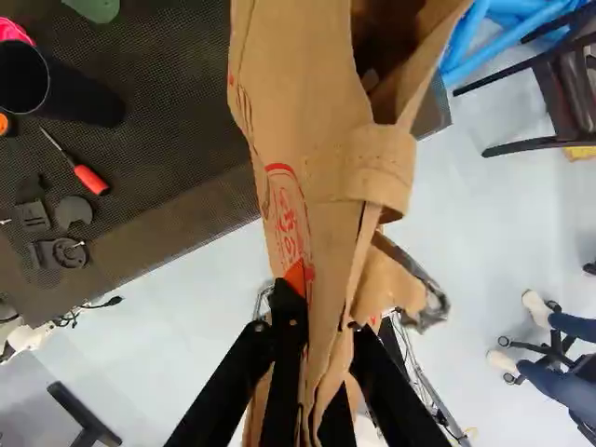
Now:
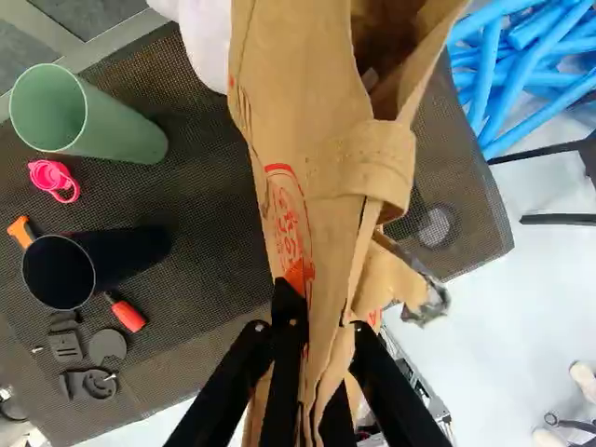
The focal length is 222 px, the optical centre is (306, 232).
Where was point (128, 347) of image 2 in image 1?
[93, 214]
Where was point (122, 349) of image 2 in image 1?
[88, 216]
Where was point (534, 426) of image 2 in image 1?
[488, 349]
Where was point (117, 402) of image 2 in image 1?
[89, 273]
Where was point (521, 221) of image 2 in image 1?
[482, 154]
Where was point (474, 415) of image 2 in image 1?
[434, 337]
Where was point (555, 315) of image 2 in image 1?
[509, 246]
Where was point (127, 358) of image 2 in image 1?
[93, 224]
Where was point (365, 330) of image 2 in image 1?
on the gripper
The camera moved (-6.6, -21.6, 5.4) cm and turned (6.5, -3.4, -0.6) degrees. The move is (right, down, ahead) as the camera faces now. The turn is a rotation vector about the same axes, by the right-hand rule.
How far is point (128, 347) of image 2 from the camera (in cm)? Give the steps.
In image 1: (93, 214)
Lens distortion: small
Corrected for the turn = (93, 214) rotated by (-6.5, 3.4, 0.6) degrees = (118, 237)
Disparity in y = 237 - 347 = -110 px
Pixels from centre = 237 - 232 = 5 px
Depth = (focal length × move down - pixels from centre × move ahead) / disparity = (222 × (-21.6) - 5 × 5.4) / (-110) = (-4795.2 - 27) / (-110) = -4822.2 / (-110) = 43.8 cm
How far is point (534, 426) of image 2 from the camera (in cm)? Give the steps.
In image 1: (488, 349)
Lens distortion: too large to triangulate
Depth ≈ 129.3 cm
